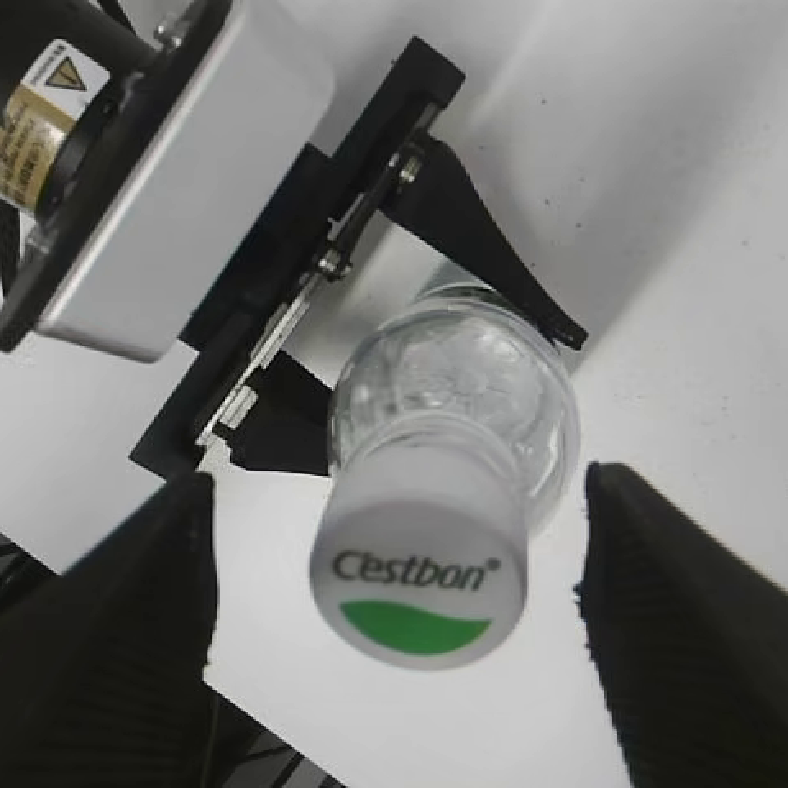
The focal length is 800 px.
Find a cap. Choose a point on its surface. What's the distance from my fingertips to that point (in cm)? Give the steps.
Where the fingertips would meet: at (400, 532), depth ≈ 12.1 cm
Cap: at (416, 575), depth ≈ 11.3 cm
Forward = object depth - fingertip depth = 11.3 - 12.1 = -0.8 cm
Right of the fingertips ≈ 0.2 cm
Down from the fingertips ≈ 0.4 cm
Distance = √(forward² + right² + down²) = √((-0.8)² + 0.2² + 0.4²) = 0.9 cm
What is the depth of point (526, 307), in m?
0.23
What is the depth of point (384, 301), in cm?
29.4
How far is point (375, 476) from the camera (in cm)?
11.7
